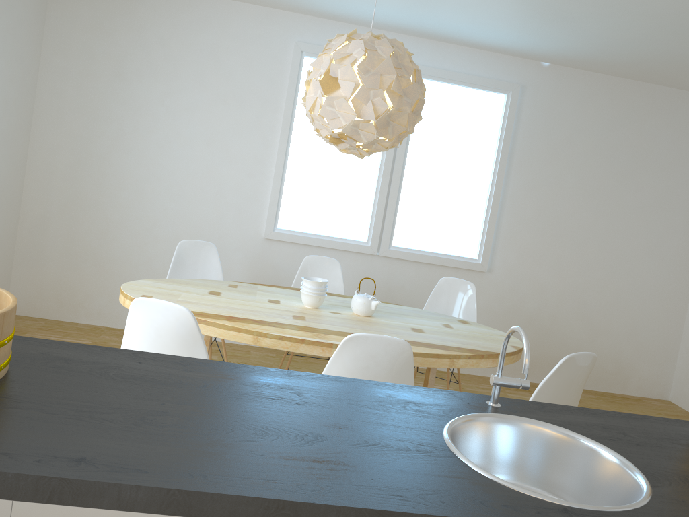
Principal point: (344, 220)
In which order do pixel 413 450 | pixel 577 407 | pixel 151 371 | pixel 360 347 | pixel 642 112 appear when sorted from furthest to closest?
pixel 642 112 > pixel 360 347 > pixel 577 407 > pixel 151 371 > pixel 413 450

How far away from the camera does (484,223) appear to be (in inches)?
196

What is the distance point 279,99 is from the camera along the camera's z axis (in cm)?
476

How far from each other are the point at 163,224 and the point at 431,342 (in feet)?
8.70

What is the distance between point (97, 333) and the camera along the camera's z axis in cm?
455

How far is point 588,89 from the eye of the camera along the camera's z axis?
5.03 meters

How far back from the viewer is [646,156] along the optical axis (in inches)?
202

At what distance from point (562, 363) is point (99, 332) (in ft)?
11.6

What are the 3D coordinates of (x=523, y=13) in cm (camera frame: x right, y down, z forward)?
(115, -134, 385)

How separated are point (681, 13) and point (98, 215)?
421 centimetres

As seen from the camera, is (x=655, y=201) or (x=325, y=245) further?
(x=655, y=201)

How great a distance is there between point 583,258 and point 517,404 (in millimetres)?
3976

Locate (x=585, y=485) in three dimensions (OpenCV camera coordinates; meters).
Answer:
(0.53, 0.58, 1.31)

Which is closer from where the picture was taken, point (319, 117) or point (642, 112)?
point (319, 117)

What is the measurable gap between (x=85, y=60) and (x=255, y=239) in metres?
1.89

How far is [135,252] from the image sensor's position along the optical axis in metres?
4.73

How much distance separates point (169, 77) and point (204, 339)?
2.40 metres

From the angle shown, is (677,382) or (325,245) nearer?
(325,245)

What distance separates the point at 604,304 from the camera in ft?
17.0

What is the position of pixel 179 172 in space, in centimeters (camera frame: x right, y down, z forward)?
(-131, -38, 472)

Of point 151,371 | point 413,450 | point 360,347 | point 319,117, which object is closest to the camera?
point 413,450

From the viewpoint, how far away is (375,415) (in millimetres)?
1279

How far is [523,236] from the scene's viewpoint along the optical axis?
5.06 metres
